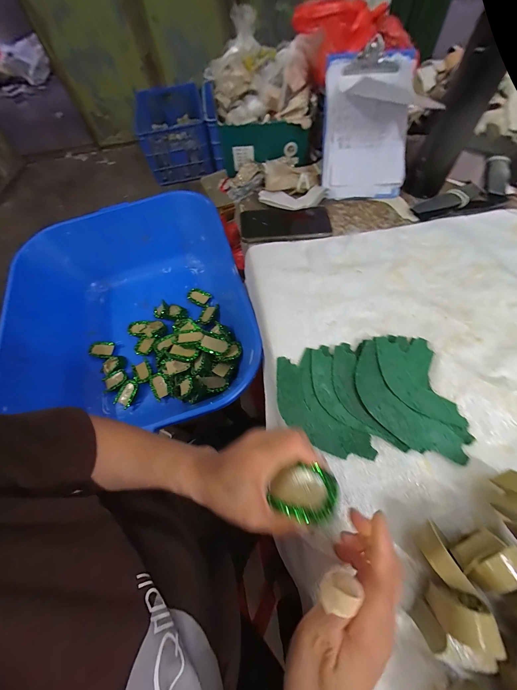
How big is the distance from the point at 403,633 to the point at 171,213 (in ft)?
2.749

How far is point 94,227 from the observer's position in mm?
687

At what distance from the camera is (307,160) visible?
1.830 feet

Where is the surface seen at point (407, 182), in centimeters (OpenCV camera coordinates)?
(28.6, -31.2, 49.5)

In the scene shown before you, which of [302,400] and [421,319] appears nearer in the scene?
[302,400]

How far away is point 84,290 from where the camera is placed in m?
0.733

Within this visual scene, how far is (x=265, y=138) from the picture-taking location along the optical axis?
502 mm

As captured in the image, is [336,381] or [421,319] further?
[421,319]

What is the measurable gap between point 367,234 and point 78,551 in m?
0.537

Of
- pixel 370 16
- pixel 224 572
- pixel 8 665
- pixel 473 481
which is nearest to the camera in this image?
pixel 8 665

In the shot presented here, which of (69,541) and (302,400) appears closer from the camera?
(69,541)

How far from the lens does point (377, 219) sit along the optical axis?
486mm

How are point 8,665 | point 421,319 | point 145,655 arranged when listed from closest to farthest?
point 8,665 < point 145,655 < point 421,319

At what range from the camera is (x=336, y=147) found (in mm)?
484

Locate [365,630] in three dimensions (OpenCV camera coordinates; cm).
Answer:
(6.6, 17.6, 16.0)

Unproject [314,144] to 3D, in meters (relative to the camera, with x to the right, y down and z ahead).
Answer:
(0.113, -0.407, 0.524)

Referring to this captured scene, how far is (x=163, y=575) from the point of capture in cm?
25.5

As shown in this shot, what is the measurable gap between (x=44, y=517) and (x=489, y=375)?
46.7 cm

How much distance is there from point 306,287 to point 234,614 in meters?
0.432

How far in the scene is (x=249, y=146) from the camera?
50.9cm

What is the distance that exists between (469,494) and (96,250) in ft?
2.994

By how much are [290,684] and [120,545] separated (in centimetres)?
14.8

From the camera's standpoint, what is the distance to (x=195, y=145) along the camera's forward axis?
1.728 meters
